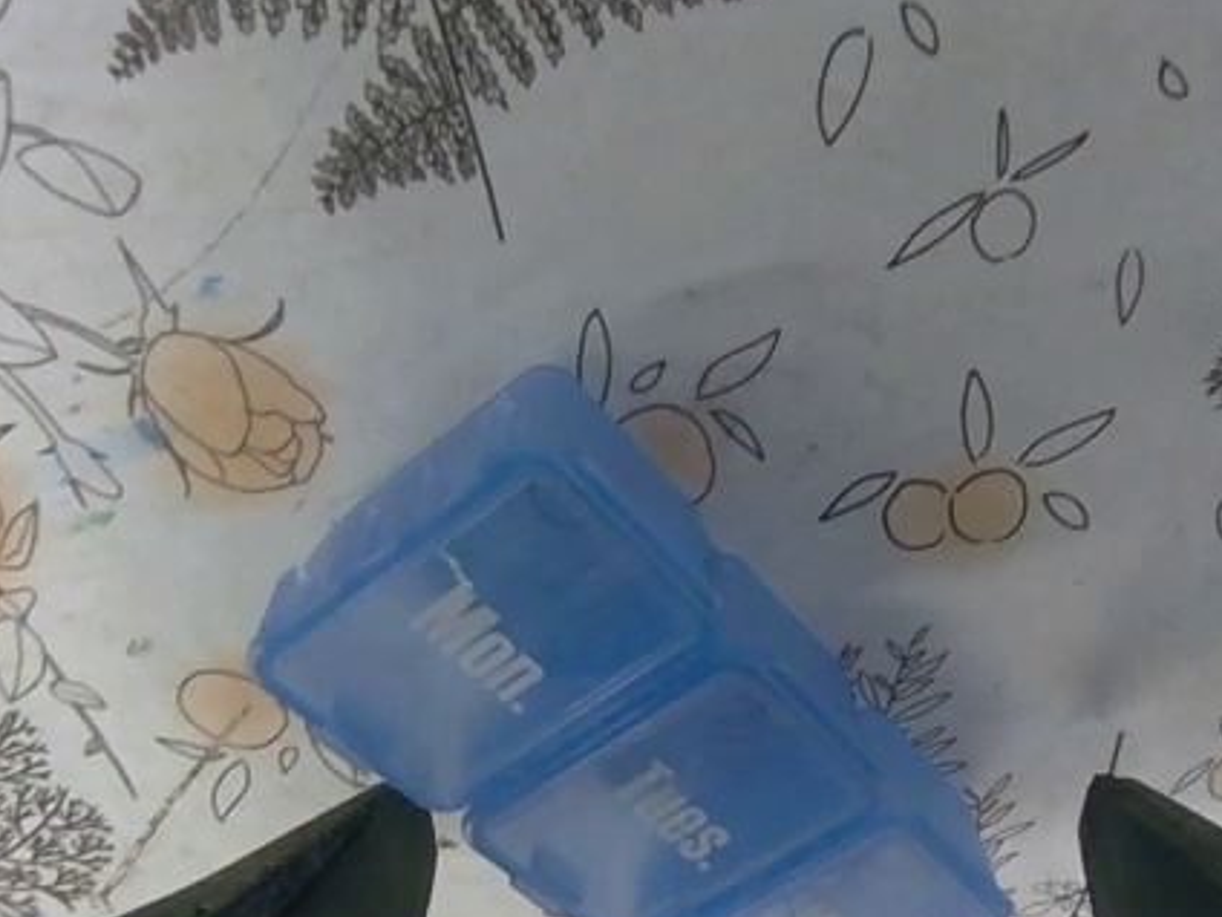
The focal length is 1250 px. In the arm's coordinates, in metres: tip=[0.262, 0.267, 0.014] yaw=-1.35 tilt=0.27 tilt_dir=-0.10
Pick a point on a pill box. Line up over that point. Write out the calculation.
Pill box: pixel (523, 644)
Spot straight below the gripper: (754, 798)
Gap right in the image ≈ -0.022 m
Gap up in the image ≈ 0.033 m
Image right, in the arm's axes = (cos(yaw), sin(yaw)) = (cos(-1.35), sin(-1.35)) = (0.219, -0.976)
Image up, in the arm's axes = (-sin(yaw), cos(yaw)) = (0.976, 0.219)
Move = gap right × image right + gap up × image up = -0.022 × (0.219, -0.976) + 0.033 × (0.976, 0.219) = (0.027, 0.029) m
Goal = tip + move = (0.262, 0.267) + (0.027, 0.029) = (0.289, 0.296) m
Distance to move = √(0.027² + 0.029²) = 0.040 m
Lined up already (within 0.02 m)? 0.040 ≥ 0.02, so no
